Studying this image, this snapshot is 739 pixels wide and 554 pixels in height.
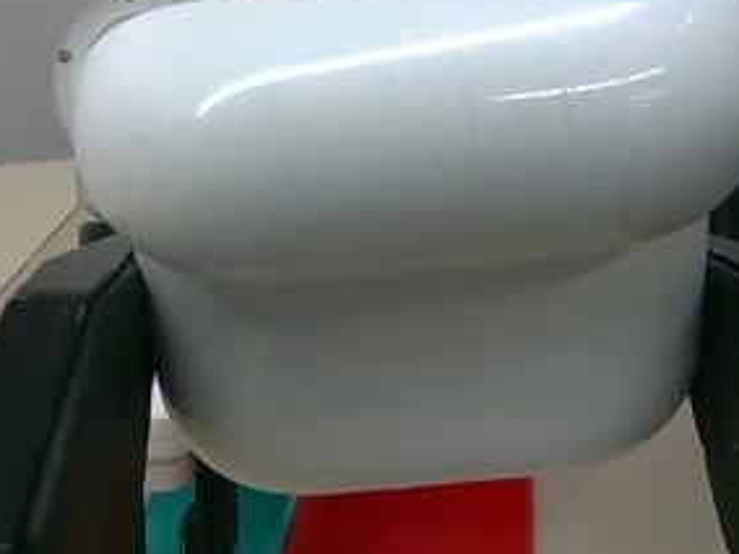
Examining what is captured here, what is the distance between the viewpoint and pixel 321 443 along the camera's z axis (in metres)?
0.10

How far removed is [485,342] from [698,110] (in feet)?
0.09

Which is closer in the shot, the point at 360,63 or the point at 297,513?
the point at 360,63

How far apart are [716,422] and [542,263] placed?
2.5 centimetres

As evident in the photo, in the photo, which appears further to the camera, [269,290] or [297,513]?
[297,513]

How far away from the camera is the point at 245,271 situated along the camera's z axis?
0.08m

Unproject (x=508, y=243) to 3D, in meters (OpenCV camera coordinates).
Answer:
(0.011, -0.003, 0.079)

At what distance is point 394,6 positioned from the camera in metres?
0.08

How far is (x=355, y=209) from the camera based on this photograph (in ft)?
0.25

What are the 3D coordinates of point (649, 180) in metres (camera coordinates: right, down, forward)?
(0.021, -0.007, 0.076)

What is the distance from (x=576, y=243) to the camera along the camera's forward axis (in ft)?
0.26

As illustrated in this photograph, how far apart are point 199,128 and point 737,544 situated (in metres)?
0.06

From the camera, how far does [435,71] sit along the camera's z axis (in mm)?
75

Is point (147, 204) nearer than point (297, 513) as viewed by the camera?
Yes

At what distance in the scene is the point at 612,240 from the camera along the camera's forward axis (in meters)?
0.08

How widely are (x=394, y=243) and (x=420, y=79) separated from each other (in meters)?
0.01

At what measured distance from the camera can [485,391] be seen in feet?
0.30

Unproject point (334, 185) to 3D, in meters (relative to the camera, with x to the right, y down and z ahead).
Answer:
(-0.003, -0.007, 0.076)

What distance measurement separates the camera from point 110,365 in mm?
84
